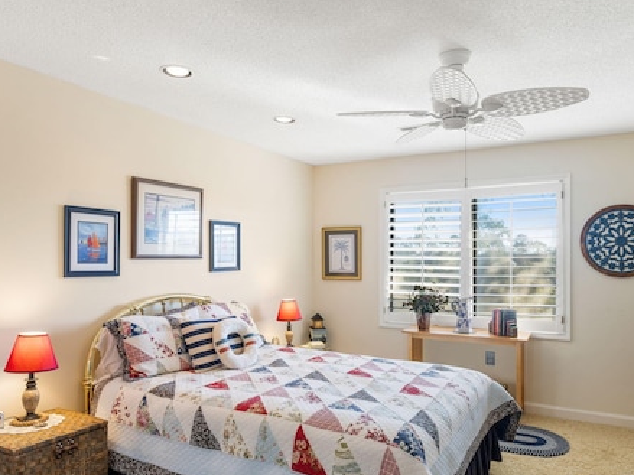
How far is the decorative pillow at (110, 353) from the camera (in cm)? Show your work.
Edge pixels: (105, 326), (105, 379)
Actual size ≈ 33.8 cm
Apparent size = 379 - 326 = 53 px
Focal length ≈ 480 px
Distance = focal length * actual size / apparent size = 480 * 33.8 / 53 = 306.1 cm
